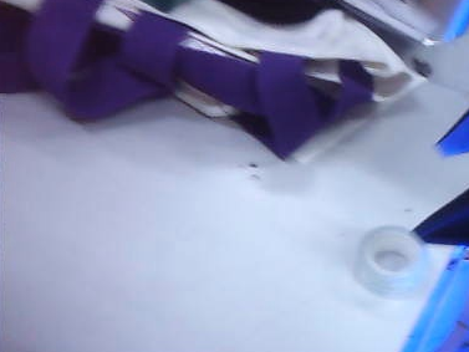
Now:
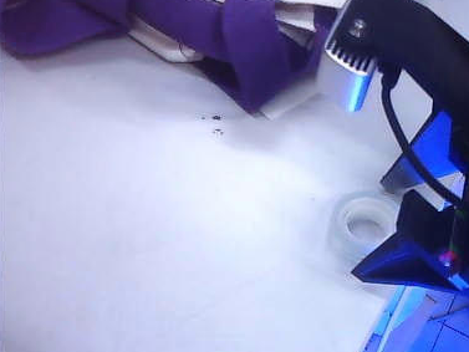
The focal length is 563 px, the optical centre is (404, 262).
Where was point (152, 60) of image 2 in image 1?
[195, 117]
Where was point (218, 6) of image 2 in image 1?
[252, 66]
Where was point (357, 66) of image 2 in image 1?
moved
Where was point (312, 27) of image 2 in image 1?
[338, 79]
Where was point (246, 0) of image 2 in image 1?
[277, 59]
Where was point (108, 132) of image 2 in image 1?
[158, 183]
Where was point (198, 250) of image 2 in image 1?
[239, 286]
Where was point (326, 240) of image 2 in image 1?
[355, 273]
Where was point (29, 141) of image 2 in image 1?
[89, 194]
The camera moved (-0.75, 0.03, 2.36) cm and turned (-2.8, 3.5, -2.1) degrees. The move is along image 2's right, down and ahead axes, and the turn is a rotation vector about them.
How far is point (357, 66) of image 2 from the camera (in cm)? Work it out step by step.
Match in image 1: it moved, so can't triangulate
Estimated depth ~ 24.2 cm
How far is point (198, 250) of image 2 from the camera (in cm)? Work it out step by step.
Match in image 1: (239, 286)
Lens distortion: small
Without the rotation = (239, 286) rotated by (2.8, -3.5, 2.1) degrees = (201, 252)
Parallax in x = 201 - 198 = 3 px, too small to triangulate
Estimated depth ~ 31.5 cm
